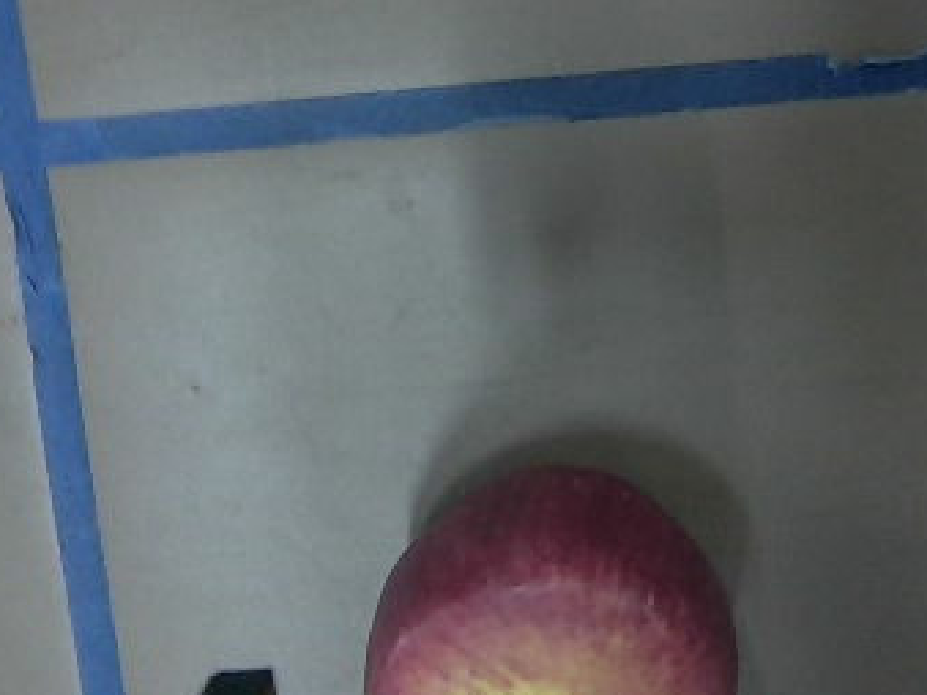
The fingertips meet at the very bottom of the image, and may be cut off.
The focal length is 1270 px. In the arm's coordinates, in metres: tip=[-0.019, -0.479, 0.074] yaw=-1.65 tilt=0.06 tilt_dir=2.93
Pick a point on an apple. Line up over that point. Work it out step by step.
Apple: at (548, 671)
Where the gripper would land: (623, 398)
Offset right in the picture ≈ -0.016 m
Offset up in the picture ≈ -0.031 m
Picture right, in the arm's axes = (cos(yaw), sin(yaw)) = (cos(-1.65), sin(-1.65)) = (-0.079, -0.997)
Picture up, in the arm's axes = (-sin(yaw), cos(yaw)) = (0.997, -0.079)
Move = offset right × picture right + offset up × picture up = -0.016 × (-0.079, -0.997) + (-0.031) × (0.997, -0.079) = (-0.030, 0.018) m
New position = tip + move = (-0.019, -0.479) + (-0.030, 0.018) = (-0.049, -0.461) m
Distance to move = √((-0.030)² + 0.018²) = 0.035 m
Lined up before moving (within 0.02 m)? 0.035 ≥ 0.02, so no
